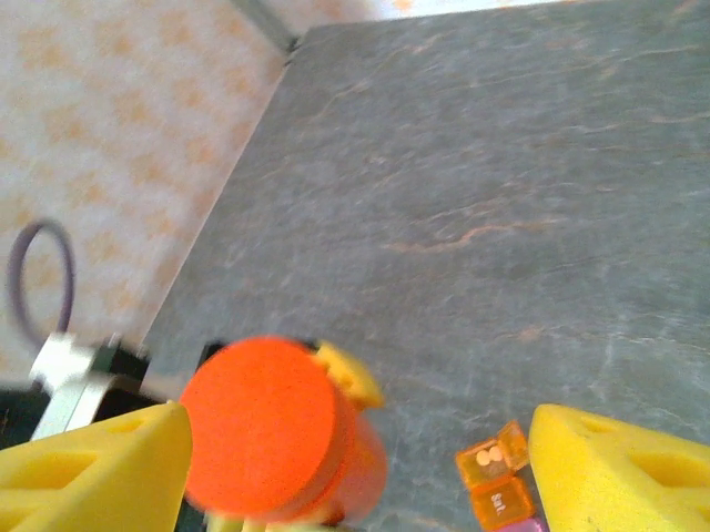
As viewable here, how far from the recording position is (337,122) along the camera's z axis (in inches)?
23.95

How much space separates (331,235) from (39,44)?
461 mm

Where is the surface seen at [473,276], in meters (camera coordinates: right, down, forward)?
(0.108, 0.014, 0.413)

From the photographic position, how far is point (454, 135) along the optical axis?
484 millimetres

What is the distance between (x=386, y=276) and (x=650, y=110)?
11.21 inches

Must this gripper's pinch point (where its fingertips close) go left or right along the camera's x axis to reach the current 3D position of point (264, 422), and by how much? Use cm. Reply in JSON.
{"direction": "left", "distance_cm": 2.7}

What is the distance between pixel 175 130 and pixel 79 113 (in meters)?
0.141

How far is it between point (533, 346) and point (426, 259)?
13.7cm

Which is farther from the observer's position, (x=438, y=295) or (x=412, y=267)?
(x=412, y=267)

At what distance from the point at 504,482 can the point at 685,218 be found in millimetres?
244

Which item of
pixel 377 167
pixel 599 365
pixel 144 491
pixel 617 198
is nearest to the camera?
pixel 144 491

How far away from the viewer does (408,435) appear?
394 mm

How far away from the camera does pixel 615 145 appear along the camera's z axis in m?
0.379

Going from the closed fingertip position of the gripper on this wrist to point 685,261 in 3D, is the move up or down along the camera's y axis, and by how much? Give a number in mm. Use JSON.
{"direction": "up", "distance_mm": 36}

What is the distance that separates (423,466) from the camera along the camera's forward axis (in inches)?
14.84

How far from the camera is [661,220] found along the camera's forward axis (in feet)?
1.111

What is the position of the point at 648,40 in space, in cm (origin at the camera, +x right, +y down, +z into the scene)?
(26.6, -20.4, 39.5)

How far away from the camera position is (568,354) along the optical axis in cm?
34.3

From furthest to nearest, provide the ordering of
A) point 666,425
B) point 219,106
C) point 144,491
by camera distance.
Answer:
point 219,106, point 666,425, point 144,491

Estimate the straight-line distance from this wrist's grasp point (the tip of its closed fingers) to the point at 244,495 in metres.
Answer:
0.044

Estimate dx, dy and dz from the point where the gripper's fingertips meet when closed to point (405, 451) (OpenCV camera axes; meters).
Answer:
(0.041, 0.136, 0.297)

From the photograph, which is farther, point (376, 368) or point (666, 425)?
point (376, 368)

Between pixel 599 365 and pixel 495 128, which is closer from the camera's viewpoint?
pixel 599 365

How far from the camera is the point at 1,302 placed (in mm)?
614

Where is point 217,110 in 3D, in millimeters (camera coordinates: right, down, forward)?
(-249, -268, 760)

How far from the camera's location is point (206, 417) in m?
0.124

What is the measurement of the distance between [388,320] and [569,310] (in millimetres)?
172
